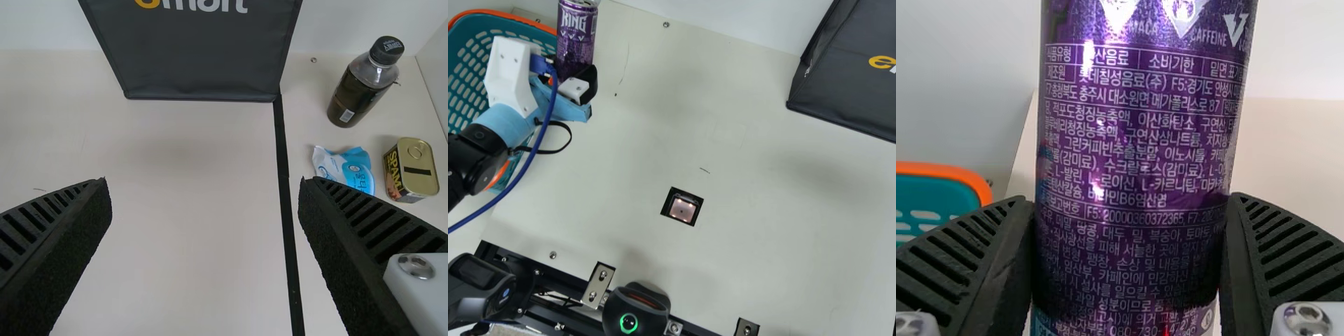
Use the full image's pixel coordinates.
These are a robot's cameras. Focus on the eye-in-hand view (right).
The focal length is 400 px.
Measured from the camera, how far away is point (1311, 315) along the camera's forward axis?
0.213 ft

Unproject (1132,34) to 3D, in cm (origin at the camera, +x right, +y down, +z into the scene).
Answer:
(0.3, -2.9, 8.6)

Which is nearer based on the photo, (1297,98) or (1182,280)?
(1182,280)

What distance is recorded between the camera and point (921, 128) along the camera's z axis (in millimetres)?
496

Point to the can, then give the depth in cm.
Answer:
(1135, 137), 9.0 cm

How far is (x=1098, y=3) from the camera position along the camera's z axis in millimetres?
86

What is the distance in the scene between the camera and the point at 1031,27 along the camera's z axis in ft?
1.26

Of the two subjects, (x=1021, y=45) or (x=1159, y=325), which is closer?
(x=1159, y=325)

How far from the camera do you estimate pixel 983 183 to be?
0.29 metres

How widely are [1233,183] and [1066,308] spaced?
28.0 centimetres

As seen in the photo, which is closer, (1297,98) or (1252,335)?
(1252,335)

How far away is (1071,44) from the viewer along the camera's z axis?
9.1cm

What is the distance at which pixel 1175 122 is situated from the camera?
0.294 feet

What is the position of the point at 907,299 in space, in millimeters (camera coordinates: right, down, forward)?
(-42, 26, 83)

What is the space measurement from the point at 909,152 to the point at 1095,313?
0.51 m

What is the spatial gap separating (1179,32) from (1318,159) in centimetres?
34.0

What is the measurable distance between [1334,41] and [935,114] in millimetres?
439

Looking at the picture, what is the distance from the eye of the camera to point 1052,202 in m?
0.10
